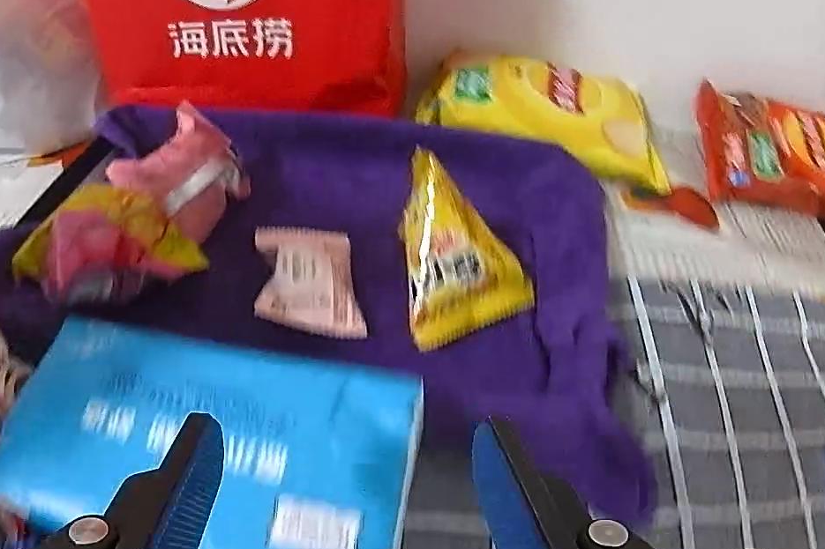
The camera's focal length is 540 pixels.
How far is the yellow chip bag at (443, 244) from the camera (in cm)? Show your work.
Physical size ≈ 8.3 cm
Edge pixels: (413, 174), (479, 327)
Size in the image = √((479 - 413)² + (327 - 174)²) = 167 px
Distance from the camera = focal length · physical size / size in the image = 540 · 8.3 / 167 = 26.8 cm
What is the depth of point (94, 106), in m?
0.412
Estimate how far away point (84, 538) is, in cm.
7.0
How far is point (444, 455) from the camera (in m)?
0.226
